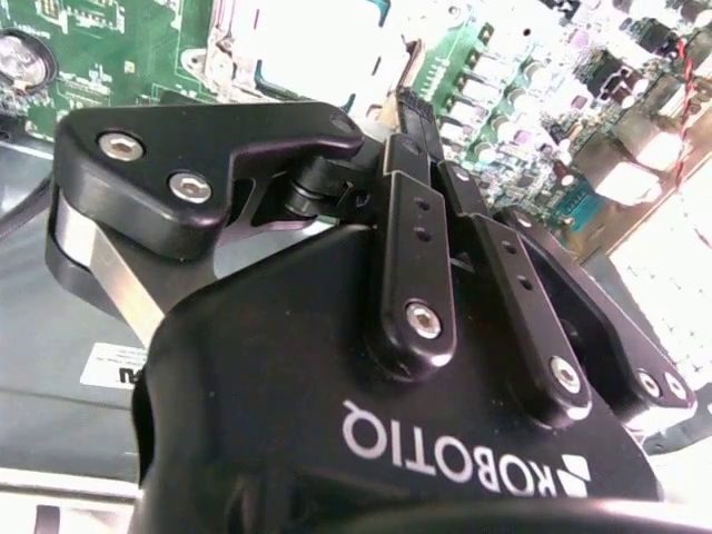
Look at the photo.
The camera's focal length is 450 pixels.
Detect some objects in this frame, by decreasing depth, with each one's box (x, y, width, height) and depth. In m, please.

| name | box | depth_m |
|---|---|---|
| green circuit board | [414, 9, 256, 224] | 0.228 |
| cylindrical capacitor | [553, 160, 22, 27] | 0.217 |
| cylindrical capacitor | [473, 141, 24, 24] | 0.213 |
| cylindrical capacitor | [546, 123, 25, 27] | 0.208 |
| cylindrical capacitor | [491, 116, 26, 26] | 0.204 |
| cylindrical capacitor | [507, 89, 30, 24] | 0.194 |
| cylindrical capacitor | [611, 86, 25, 23] | 0.187 |
| cylindrical capacitor | [523, 61, 28, 27] | 0.186 |
| cylindrical capacitor | [623, 70, 27, 26] | 0.183 |
| green circuit board | [0, 0, 215, 140] | 0.182 |
| red wire | [674, 39, 38, 210] | 0.165 |

